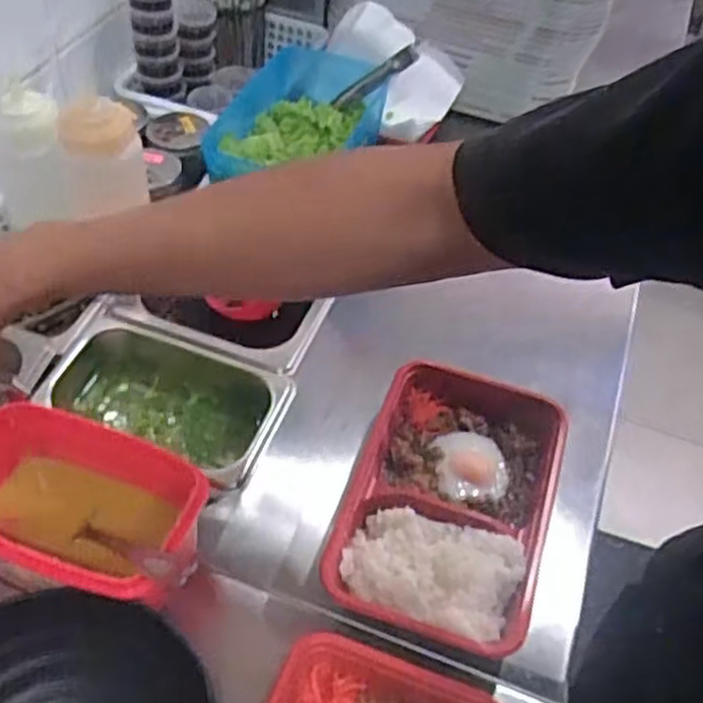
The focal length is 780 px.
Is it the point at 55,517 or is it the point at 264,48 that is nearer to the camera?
the point at 55,517

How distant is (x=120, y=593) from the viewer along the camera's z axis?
1.507 ft

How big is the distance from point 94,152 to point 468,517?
39.7 cm

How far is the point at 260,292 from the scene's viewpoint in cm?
44.1

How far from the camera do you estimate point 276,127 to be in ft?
2.590

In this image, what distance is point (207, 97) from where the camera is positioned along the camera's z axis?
0.883 meters

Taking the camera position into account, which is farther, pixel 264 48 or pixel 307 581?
pixel 264 48

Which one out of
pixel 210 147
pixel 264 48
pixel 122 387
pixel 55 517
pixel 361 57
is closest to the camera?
pixel 55 517

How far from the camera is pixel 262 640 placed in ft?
2.112

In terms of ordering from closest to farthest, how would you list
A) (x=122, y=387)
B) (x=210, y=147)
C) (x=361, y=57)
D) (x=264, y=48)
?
(x=122, y=387) → (x=210, y=147) → (x=361, y=57) → (x=264, y=48)

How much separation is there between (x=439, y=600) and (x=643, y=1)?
3.795ft

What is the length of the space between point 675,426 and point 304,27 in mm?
1118

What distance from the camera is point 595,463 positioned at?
650 millimetres

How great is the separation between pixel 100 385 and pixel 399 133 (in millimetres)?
441

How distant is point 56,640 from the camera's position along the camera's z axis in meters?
0.481

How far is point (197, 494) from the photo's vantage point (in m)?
0.510

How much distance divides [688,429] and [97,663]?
1.419 metres

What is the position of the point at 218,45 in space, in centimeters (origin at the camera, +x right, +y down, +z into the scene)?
(-15.0, -34.7, 88.5)

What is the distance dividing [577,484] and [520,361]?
137mm

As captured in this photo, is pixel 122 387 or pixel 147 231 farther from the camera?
pixel 122 387

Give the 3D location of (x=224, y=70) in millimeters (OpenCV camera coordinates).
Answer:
(-147, -325, 903)

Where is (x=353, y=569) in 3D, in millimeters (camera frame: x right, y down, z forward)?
(1, 150, 537)

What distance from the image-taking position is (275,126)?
2.595ft
